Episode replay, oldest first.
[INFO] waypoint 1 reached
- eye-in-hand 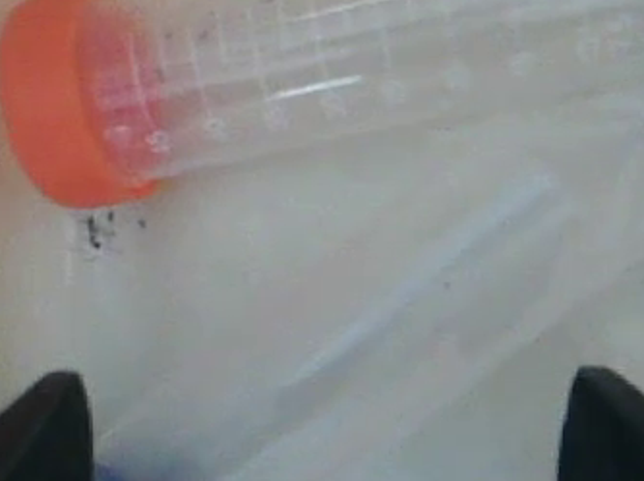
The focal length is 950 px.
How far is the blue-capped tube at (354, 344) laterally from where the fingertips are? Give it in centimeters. Right: 0.5 cm
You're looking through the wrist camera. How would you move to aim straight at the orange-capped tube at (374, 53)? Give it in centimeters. Right: 0.8 cm, up: 3.9 cm
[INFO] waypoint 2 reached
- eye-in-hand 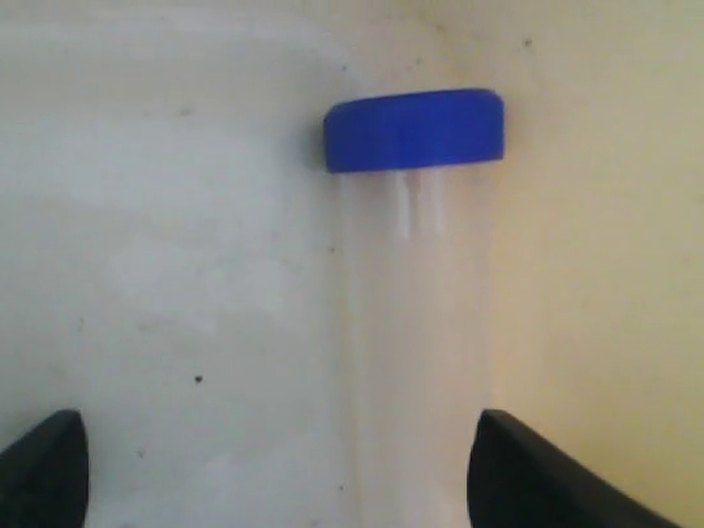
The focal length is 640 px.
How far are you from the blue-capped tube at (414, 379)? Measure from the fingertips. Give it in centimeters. Approximately 4.2 cm
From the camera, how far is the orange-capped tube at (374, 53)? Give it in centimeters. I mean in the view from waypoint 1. Approximately 15.0 cm
